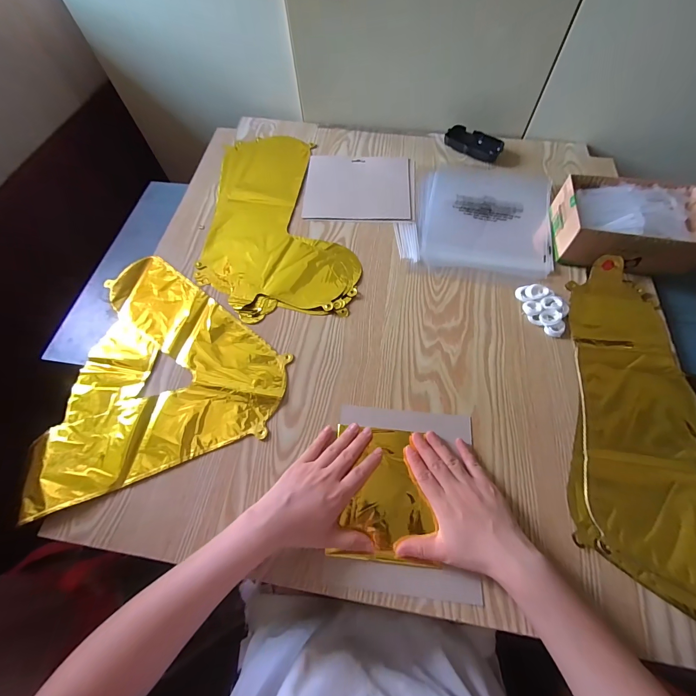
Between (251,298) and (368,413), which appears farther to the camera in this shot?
(251,298)

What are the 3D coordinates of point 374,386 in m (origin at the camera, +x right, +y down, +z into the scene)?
(0.035, 0.052, 0.453)

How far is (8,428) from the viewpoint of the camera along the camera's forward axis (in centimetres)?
77.8

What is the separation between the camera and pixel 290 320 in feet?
1.65

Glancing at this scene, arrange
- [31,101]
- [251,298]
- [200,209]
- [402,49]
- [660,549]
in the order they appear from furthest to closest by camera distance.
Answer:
[31,101] → [402,49] → [200,209] → [251,298] → [660,549]

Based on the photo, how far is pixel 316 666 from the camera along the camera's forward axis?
1.038 ft

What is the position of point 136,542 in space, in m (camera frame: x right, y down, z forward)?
(-0.236, 0.216, 0.377)

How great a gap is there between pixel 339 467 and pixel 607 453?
0.32 metres

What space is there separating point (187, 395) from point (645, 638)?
566mm

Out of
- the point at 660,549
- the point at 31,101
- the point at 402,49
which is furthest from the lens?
the point at 31,101

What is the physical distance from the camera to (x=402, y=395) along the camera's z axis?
44.4 cm

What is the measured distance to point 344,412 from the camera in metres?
0.44

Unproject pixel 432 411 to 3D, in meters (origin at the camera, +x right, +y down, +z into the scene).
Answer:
(0.108, 0.081, 0.432)

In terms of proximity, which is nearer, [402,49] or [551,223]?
[551,223]

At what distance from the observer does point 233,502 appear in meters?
0.40

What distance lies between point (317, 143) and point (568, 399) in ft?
2.16

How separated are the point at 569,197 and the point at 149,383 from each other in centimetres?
68.4

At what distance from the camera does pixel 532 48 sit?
606 millimetres

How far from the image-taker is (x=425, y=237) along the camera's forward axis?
1.846ft

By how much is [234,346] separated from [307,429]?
0.17 m

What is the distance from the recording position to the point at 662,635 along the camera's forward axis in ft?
1.09

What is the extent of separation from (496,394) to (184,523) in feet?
1.34

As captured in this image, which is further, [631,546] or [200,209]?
[200,209]
